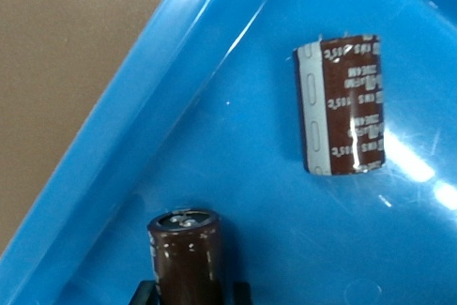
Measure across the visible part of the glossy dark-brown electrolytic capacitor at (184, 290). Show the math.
Real size ≈ 2.6 cm
Endpoints: (160, 294), (224, 285)
Size in pixels = √((224 − 160)² + (294 − 285)²) = 65 px
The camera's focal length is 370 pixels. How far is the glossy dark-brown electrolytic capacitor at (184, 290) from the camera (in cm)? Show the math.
Distance = focal length × real size / size in pixels = 370 × 2.6 / 65 = 14.8 cm
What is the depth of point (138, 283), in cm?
17.1
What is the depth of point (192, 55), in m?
0.127
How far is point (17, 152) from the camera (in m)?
0.166
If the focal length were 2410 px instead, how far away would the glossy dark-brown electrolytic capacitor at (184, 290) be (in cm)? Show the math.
Distance = focal length × real size / size in pixels = 2410 × 2.6 / 65 = 96.4 cm
